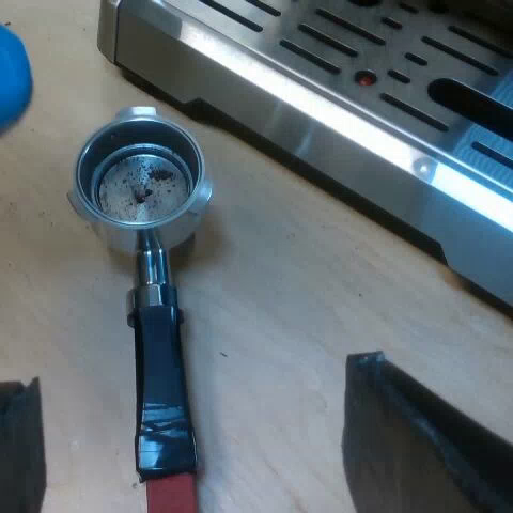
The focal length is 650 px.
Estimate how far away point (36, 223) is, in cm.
35.9
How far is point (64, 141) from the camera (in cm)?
38.9
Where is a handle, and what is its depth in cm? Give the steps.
Pixel: (165, 435)
Edges: (152, 305), (167, 474)
Size in the image = √((167 − 152)² + (474 − 305)²) = 170 px
Actual size ≈ 7.1 cm
Distance from the camera = focal length × actual size / size in the image = 650 × 7.1 / 170 = 27.1 cm
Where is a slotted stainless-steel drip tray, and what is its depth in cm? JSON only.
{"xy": [386, 93], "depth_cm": 31.9}
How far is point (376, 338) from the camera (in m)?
0.316
